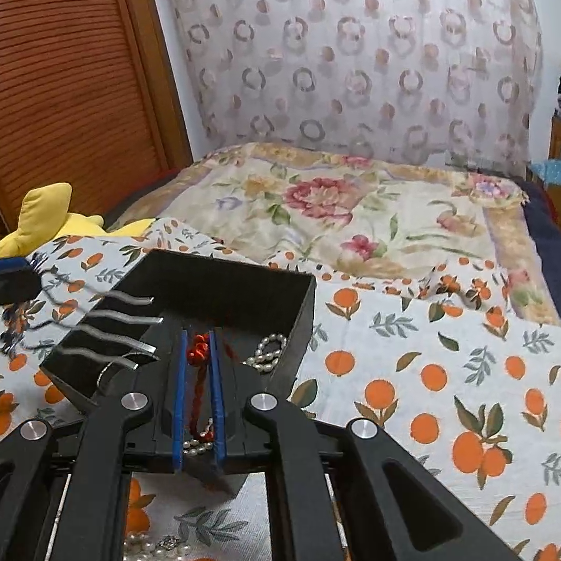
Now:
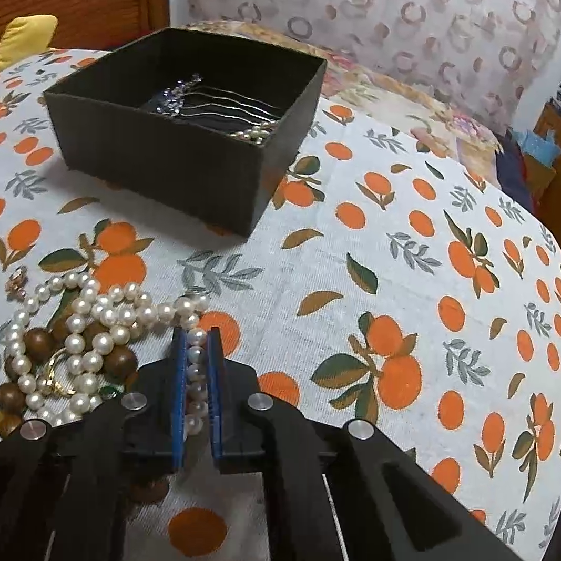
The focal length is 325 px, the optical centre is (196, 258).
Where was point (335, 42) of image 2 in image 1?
[348, 137]
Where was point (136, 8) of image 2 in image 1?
[152, 148]
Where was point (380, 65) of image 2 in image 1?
[395, 147]
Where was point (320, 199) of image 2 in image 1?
hidden
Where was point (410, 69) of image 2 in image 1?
[423, 142]
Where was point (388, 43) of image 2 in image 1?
[397, 122]
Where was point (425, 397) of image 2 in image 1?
out of view
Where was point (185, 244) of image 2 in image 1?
[183, 502]
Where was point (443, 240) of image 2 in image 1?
[449, 438]
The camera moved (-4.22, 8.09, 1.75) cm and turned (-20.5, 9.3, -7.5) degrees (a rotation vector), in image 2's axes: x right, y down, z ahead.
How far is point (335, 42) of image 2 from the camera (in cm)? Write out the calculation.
Same point in image 1: (348, 137)
Lens distortion: too large to triangulate
Depth by eye ≈ 147.7 cm
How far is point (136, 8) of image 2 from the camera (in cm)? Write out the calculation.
Same point in image 1: (152, 148)
Lens distortion: too large to triangulate
Depth by eye ≈ 95.7 cm
